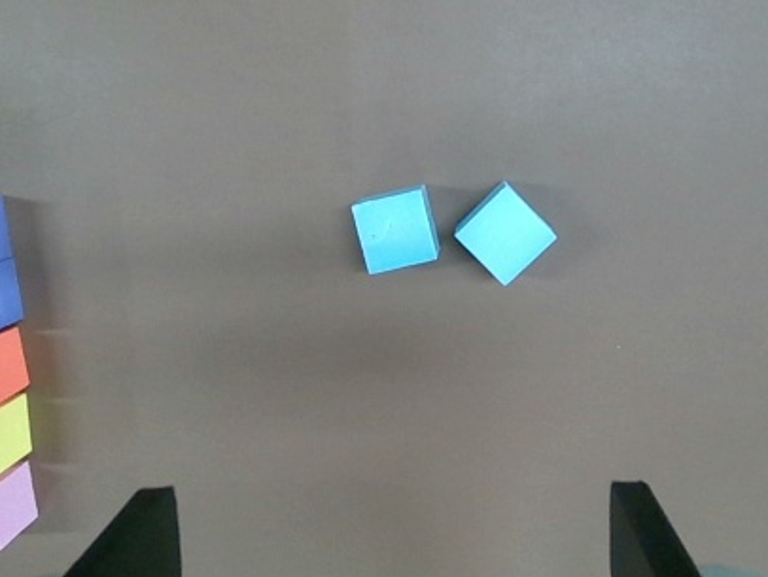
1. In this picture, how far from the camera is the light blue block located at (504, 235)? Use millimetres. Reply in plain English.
Depth: 608 mm.
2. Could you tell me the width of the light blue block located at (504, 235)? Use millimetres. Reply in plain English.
Maybe 64 mm.
